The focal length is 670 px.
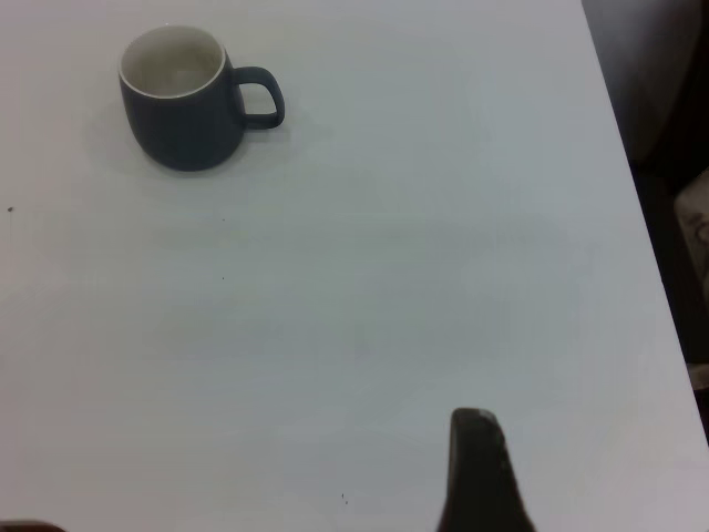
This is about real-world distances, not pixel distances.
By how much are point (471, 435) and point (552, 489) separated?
38.4 cm

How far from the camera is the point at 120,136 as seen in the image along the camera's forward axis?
59.1 cm

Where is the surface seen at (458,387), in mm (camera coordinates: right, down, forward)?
(79, 84, 490)

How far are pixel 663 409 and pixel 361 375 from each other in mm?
215

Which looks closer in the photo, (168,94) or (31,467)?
(31,467)

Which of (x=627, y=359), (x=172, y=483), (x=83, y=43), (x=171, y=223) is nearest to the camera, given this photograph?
(x=172, y=483)

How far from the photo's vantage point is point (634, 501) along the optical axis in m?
0.454

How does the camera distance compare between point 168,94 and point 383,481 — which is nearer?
point 383,481

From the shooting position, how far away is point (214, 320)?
0.511 meters

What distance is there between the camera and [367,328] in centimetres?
51.0

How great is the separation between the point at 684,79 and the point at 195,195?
62.7 cm

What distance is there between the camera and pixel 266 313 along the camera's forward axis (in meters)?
0.515

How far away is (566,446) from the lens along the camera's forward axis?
471 mm

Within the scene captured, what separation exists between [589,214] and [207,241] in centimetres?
31.4

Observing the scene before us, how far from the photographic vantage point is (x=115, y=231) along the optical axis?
1.794 feet

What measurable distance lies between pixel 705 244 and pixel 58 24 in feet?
2.459

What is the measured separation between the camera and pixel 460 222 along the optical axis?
0.554 m

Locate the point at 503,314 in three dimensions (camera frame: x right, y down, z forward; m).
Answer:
(0.119, 0.033, 0.516)

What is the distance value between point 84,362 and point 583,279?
15.06 inches

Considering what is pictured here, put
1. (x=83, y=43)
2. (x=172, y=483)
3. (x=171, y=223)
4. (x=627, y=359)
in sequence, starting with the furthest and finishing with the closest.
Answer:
(x=83, y=43), (x=171, y=223), (x=627, y=359), (x=172, y=483)

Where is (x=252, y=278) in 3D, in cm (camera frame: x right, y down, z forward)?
(-7.6, 0.6, 52.8)

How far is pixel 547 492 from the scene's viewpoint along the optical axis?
1.498 ft
